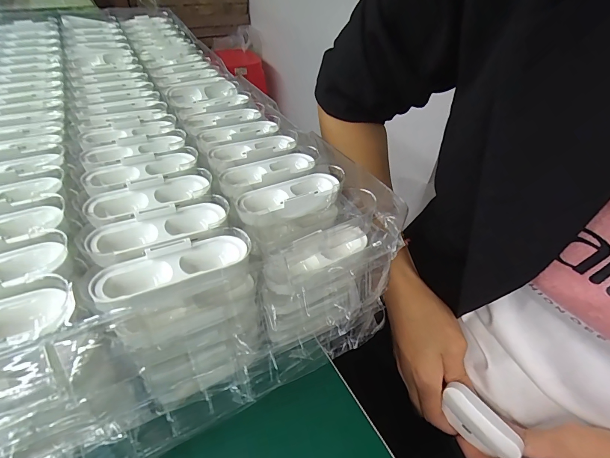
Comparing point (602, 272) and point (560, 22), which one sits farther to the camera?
point (602, 272)

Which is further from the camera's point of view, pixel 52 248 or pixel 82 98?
pixel 82 98

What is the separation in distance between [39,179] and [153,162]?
63 millimetres

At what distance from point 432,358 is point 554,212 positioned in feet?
0.525

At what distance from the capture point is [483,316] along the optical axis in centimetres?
27.7

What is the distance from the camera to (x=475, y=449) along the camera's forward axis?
0.903 ft

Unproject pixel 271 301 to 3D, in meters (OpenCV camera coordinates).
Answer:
(-0.018, 0.039, 0.176)

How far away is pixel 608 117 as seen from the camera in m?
0.143

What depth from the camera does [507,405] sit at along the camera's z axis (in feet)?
0.906

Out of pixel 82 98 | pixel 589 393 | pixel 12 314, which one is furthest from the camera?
pixel 82 98

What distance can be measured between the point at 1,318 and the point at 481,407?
12.53 inches

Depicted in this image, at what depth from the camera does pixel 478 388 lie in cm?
29.0

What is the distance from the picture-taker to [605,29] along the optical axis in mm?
132

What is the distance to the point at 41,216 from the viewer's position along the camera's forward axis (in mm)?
172

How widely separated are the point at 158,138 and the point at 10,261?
127 mm

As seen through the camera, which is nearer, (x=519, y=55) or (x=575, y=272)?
(x=519, y=55)

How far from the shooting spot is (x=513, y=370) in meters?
0.273

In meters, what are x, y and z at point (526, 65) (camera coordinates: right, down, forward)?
(0.101, -0.075, 0.148)

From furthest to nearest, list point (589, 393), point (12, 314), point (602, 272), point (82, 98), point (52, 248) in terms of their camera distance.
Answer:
1. point (82, 98)
2. point (589, 393)
3. point (602, 272)
4. point (52, 248)
5. point (12, 314)

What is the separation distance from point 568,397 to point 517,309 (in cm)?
7.0

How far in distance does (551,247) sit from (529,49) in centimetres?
10.4

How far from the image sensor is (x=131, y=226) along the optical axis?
16.8cm

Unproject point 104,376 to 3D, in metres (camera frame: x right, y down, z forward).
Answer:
(-0.083, 0.061, 0.135)
